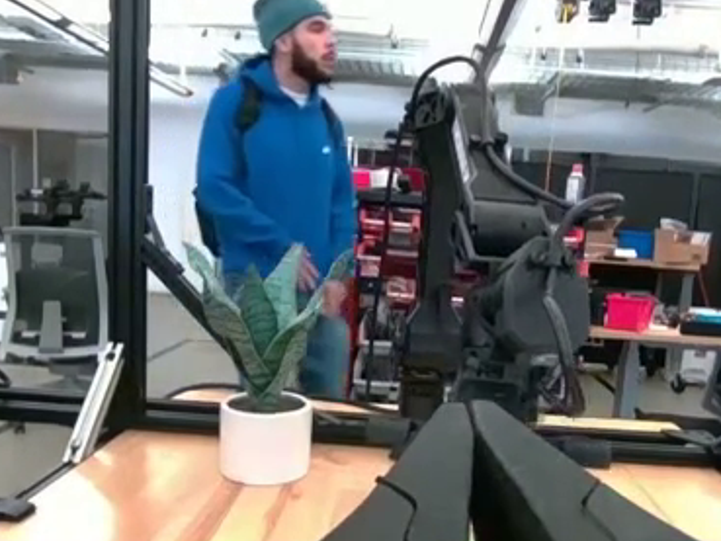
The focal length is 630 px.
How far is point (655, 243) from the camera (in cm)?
358.3
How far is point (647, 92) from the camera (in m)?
4.589
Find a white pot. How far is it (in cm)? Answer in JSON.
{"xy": [264, 440], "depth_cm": 63.7}
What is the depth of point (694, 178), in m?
4.070
